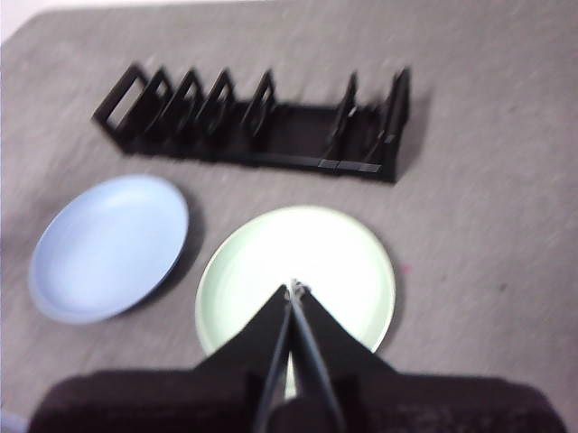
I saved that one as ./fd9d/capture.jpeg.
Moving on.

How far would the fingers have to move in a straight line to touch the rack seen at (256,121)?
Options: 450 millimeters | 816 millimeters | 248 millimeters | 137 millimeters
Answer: 450 millimeters
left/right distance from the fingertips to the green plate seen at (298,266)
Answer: Right: 3 millimeters.
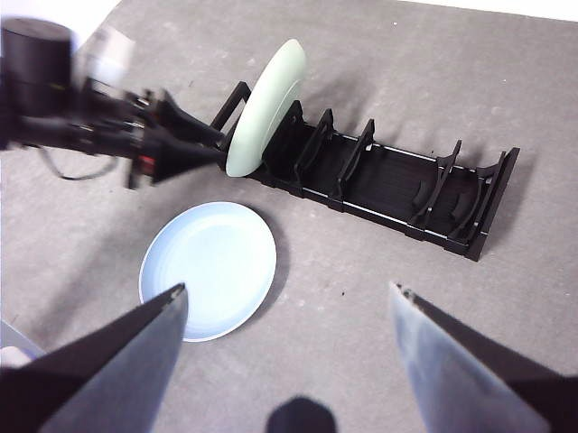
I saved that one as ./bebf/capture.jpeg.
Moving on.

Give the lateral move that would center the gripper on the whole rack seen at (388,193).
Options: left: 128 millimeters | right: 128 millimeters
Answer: right: 128 millimeters
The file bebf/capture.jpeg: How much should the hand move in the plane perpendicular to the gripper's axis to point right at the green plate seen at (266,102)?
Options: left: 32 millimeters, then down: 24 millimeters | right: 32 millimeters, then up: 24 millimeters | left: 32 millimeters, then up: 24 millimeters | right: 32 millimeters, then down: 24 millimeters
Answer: left: 32 millimeters, then up: 24 millimeters
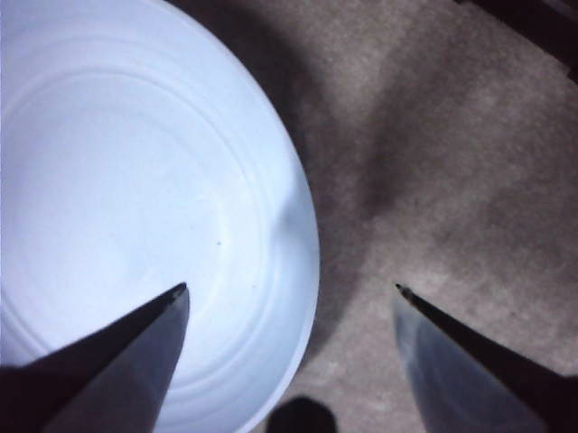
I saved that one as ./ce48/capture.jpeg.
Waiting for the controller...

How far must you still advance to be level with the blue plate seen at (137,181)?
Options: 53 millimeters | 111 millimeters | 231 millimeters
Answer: 53 millimeters
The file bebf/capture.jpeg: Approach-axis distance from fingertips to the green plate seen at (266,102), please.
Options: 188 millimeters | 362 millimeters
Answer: 362 millimeters
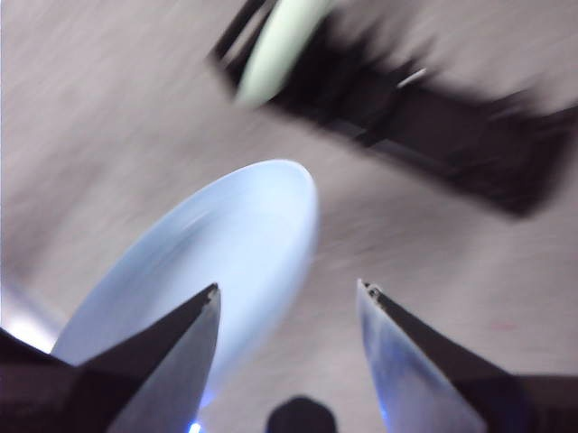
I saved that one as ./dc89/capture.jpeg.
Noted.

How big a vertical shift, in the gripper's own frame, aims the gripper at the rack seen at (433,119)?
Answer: Up: 4 millimeters.
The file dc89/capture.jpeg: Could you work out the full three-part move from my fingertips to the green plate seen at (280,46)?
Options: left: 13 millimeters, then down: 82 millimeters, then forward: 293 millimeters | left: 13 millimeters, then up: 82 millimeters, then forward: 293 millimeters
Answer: left: 13 millimeters, then up: 82 millimeters, then forward: 293 millimeters
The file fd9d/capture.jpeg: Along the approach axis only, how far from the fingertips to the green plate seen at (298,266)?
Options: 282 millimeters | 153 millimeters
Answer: 282 millimeters
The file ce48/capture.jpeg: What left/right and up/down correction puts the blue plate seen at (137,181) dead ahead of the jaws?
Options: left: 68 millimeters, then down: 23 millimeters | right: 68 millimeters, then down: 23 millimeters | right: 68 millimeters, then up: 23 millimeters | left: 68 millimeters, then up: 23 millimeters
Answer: left: 68 millimeters, then up: 23 millimeters
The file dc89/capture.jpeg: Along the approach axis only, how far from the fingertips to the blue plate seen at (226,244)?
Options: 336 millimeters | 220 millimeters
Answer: 220 millimeters
